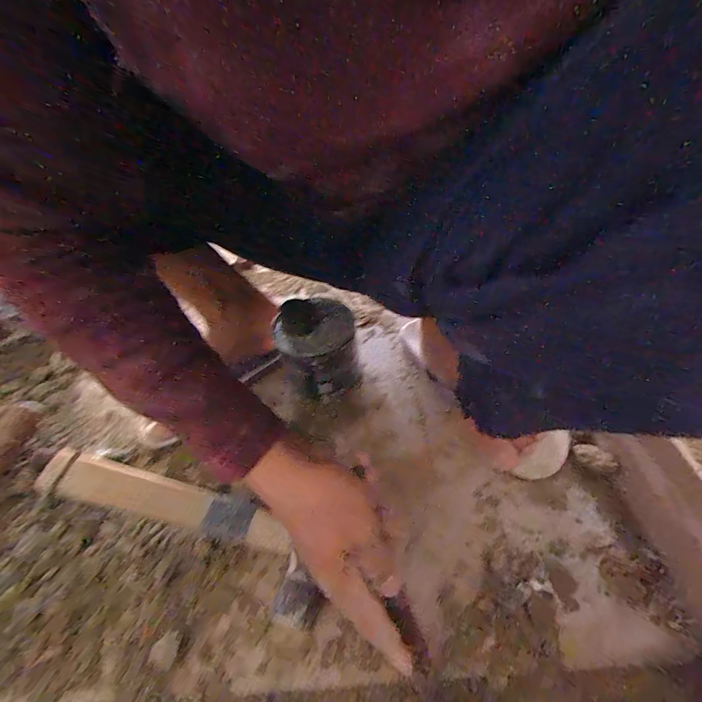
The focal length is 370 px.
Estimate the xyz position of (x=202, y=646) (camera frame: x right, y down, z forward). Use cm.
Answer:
(-12.0, 23.9, 29.6)

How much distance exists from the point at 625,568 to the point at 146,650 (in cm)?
39.7

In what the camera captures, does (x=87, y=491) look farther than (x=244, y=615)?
Yes

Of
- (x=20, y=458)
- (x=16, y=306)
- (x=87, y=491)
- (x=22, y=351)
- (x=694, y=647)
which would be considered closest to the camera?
(x=694, y=647)

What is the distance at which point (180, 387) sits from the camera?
0.42 m

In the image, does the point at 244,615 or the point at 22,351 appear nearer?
the point at 244,615

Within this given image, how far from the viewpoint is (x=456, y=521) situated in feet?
1.15

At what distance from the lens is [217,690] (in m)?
0.28

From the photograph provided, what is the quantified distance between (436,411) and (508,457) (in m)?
0.09

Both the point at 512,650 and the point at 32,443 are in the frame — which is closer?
the point at 512,650

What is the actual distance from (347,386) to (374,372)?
0.05m

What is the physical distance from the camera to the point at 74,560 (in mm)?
344

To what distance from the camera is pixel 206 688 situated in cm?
28.0

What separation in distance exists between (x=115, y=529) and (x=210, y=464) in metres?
0.10

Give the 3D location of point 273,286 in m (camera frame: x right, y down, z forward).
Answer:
(-0.134, -0.111, 0.631)

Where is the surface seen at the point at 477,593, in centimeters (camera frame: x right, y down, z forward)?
(10.6, 20.4, 30.7)

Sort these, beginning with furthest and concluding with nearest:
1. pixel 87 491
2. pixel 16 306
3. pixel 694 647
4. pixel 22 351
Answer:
1. pixel 22 351
2. pixel 16 306
3. pixel 87 491
4. pixel 694 647

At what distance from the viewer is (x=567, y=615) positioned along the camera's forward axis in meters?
0.29

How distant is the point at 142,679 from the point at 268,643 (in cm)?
9.6

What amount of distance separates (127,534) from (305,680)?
21.3cm

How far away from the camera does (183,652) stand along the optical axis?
0.963 feet

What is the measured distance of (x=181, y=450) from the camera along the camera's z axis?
0.43 metres

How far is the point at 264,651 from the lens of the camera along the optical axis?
0.958 ft
